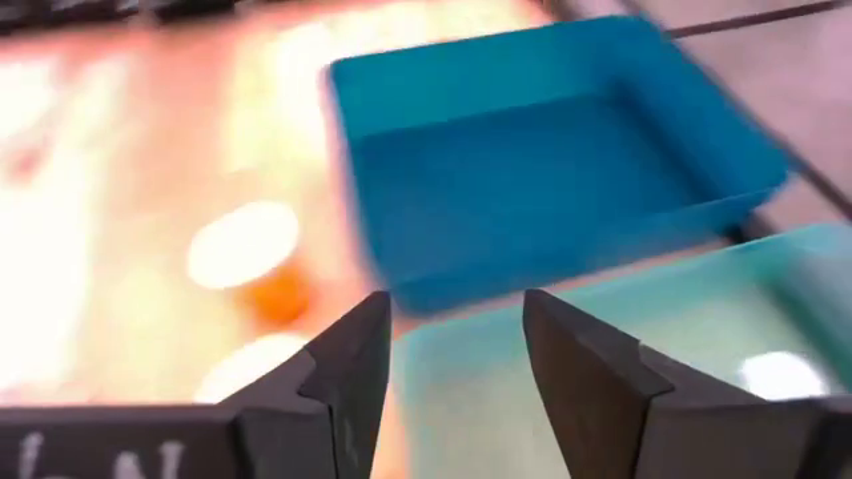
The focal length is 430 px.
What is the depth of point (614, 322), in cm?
24.4
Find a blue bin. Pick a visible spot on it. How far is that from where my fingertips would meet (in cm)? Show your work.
Where the fingertips would meet: at (467, 312), depth ≈ 10.9 cm
Blue bin: at (559, 147), depth ≈ 30.9 cm
Forward = object depth - fingertip depth = 30.9 - 10.9 = 20.0 cm
Right of the fingertips ≈ 8.7 cm
Down from the fingertips ≈ -8.6 cm
Total distance = √(forward² + right² + down²) = √(20.0² + 8.7² + (-8.6)²) = 23.4 cm
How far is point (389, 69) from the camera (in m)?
0.283
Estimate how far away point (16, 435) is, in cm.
3.3
